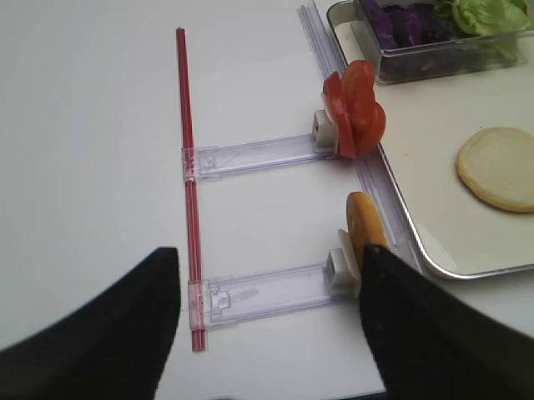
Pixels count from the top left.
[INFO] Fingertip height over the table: 21.6 centimeters
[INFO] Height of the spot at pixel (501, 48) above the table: 2.7 centimeters
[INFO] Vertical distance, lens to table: 33.3 centimeters
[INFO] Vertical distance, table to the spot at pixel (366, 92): 5.9 centimeters
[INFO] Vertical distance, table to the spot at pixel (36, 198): 0.0 centimeters
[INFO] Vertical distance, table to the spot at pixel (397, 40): 3.5 centimeters
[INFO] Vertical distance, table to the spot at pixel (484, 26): 4.0 centimeters
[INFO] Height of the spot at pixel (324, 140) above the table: 2.0 centimeters
